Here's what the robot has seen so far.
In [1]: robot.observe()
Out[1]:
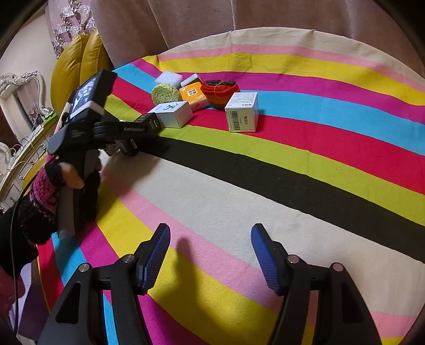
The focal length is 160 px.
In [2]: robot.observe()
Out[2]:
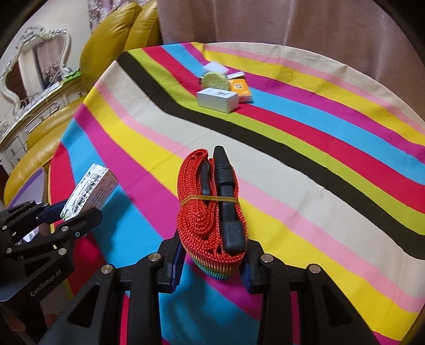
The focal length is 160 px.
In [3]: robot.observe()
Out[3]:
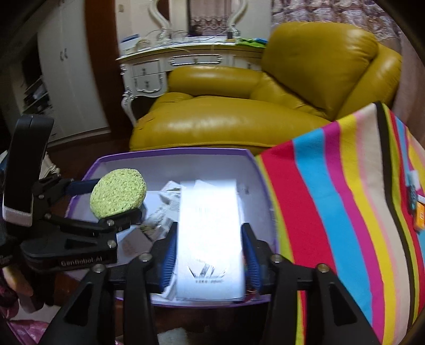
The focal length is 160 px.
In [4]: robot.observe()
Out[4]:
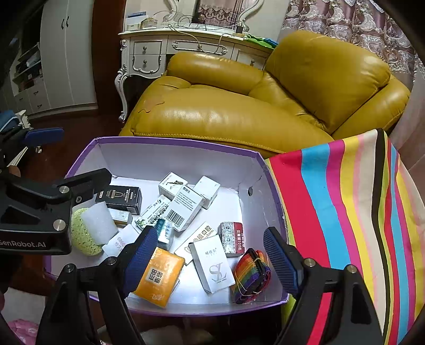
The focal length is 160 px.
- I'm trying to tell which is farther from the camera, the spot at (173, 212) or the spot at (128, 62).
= spot at (128, 62)
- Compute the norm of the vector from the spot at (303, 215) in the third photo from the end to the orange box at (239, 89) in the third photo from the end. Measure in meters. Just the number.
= 0.316
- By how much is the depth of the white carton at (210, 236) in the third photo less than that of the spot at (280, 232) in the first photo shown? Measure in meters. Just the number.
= 0.023
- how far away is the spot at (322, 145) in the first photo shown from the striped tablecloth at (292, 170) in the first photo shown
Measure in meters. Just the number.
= 0.062
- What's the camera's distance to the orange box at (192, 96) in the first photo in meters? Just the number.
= 0.292
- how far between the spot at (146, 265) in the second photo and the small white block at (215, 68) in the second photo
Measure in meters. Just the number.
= 0.459
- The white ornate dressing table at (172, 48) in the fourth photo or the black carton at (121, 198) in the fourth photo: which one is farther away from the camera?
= white ornate dressing table
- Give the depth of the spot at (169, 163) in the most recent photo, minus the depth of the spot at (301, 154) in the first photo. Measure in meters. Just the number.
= 0.104
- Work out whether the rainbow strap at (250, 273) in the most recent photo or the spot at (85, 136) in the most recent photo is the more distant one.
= spot at (85, 136) in the most recent photo
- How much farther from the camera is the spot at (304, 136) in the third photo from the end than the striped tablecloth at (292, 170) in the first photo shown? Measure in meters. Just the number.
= 0.091
